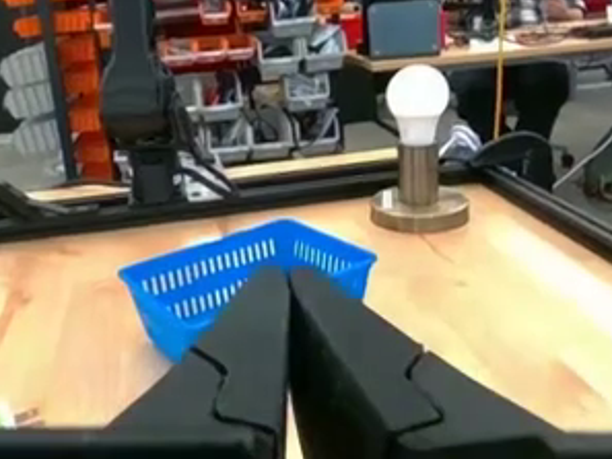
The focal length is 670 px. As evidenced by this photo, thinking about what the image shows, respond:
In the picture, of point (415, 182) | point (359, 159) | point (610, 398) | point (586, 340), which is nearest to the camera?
point (610, 398)

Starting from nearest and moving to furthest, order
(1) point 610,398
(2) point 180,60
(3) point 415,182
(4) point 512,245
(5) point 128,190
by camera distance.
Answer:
(1) point 610,398
(4) point 512,245
(3) point 415,182
(5) point 128,190
(2) point 180,60

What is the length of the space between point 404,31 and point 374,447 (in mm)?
2222

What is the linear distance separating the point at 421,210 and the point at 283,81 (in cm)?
164.3

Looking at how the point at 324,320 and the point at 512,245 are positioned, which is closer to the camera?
the point at 324,320

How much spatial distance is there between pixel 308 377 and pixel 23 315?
50.6 centimetres

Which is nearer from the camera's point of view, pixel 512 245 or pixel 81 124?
pixel 512 245

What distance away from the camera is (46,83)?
2.470 meters

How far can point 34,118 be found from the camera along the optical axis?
100.13 inches

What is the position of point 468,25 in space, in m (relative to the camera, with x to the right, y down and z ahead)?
(0.593, -0.759, 2.506)

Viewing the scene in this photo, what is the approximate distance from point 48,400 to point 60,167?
92.21 inches

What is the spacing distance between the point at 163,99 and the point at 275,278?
608mm

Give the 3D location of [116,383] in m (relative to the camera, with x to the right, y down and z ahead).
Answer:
(-0.127, 0.103, 0.439)

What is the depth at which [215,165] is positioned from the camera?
0.761 meters

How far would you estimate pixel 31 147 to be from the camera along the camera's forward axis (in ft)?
8.546

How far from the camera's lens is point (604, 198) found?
2847 mm

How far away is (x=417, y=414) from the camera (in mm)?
63

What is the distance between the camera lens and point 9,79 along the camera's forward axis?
2.495 m

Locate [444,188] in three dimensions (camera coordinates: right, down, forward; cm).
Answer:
(14.2, -4.5, 72.7)

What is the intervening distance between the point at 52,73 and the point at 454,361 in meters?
2.341

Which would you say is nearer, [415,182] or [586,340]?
[586,340]

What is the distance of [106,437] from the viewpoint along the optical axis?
3.4 cm

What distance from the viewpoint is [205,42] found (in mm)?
2205
